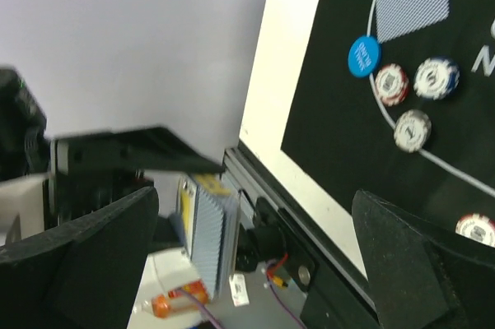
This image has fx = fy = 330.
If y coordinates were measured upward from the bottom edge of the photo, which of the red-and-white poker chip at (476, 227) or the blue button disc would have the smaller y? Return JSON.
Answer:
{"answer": "the red-and-white poker chip"}
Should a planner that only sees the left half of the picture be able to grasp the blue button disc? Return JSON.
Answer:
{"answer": "no"}
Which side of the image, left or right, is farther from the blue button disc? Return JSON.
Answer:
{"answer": "left"}
